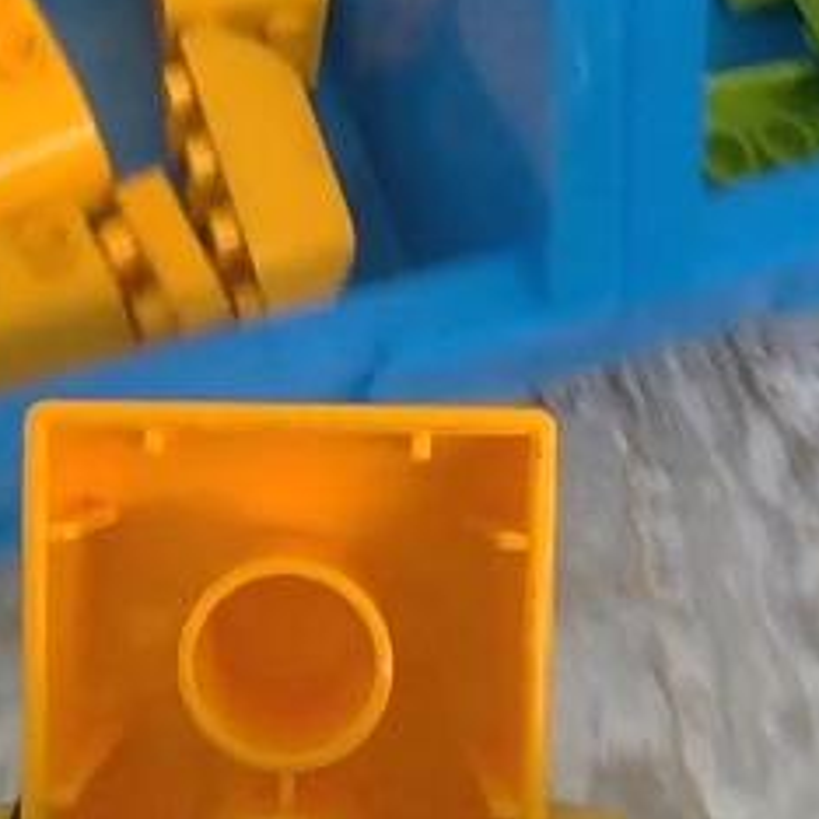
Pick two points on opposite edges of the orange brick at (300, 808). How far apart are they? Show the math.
True size ≈ 3.1 cm
Endpoints: (27, 806), (545, 811)
Size in pixels = √((545 - 27)² + (811 - 806)²) = 518 px
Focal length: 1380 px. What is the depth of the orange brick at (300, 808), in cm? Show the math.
Depth = focal length × true size / size in pixels = 1380 × 3.1 / 518 = 8.3 cm
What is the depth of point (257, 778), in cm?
8.6
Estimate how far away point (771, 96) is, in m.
0.274
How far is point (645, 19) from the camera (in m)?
0.187
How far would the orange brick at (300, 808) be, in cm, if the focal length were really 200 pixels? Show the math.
Depth = focal length × true size / size in pixels = 200 × 3.1 / 518 = 1.2 cm
